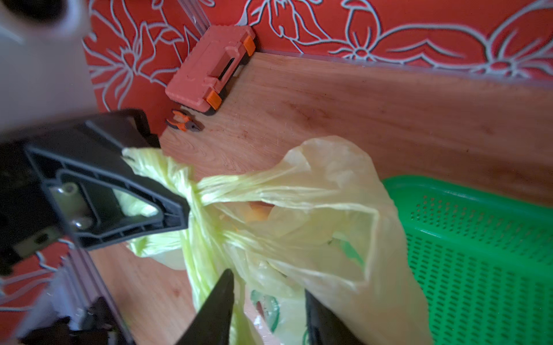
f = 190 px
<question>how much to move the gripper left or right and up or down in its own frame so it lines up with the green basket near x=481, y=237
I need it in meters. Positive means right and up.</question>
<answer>[0.264, -0.094]</answer>
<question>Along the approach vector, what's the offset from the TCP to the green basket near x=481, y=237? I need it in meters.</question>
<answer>0.121</answer>
